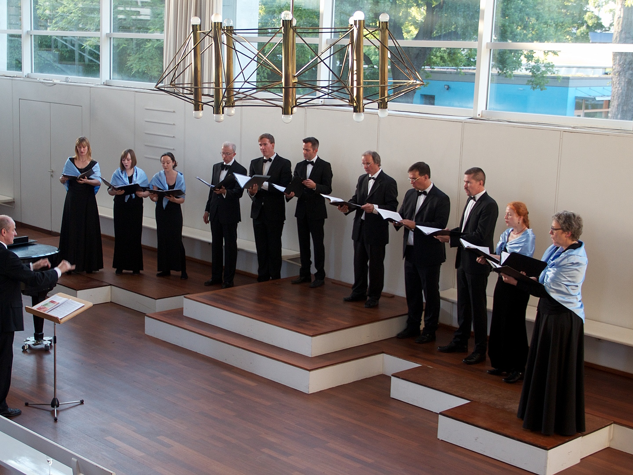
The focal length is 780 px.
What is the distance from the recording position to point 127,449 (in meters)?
5.49

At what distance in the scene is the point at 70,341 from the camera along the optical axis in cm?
773

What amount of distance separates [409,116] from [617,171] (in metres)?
2.27

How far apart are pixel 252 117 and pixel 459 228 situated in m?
3.69

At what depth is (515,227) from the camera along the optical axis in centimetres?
635

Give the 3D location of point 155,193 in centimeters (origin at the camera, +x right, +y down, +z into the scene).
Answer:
(-189, -51, 902)

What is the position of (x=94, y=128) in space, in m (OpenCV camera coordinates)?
(-3.41, -1.68, 11.78)

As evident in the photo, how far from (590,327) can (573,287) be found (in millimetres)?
1737

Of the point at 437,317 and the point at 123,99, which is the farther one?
the point at 123,99

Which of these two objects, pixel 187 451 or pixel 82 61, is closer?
pixel 187 451

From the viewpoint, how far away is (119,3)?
465 inches

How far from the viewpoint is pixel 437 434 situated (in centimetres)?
598

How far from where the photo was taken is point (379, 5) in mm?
8896

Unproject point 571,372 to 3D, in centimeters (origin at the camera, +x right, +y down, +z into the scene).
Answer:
(174, 92, 542)

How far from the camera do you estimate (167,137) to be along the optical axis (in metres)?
10.9

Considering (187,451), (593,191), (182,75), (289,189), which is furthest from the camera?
(182,75)

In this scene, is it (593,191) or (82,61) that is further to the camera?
(82,61)

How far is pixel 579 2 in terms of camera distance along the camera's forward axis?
293 inches

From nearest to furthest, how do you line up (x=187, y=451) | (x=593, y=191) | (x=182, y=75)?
(x=187, y=451), (x=593, y=191), (x=182, y=75)

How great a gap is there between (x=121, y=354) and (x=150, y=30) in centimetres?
581

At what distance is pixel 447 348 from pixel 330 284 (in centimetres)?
203

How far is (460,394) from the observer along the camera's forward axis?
618 centimetres

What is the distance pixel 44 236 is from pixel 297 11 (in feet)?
18.0
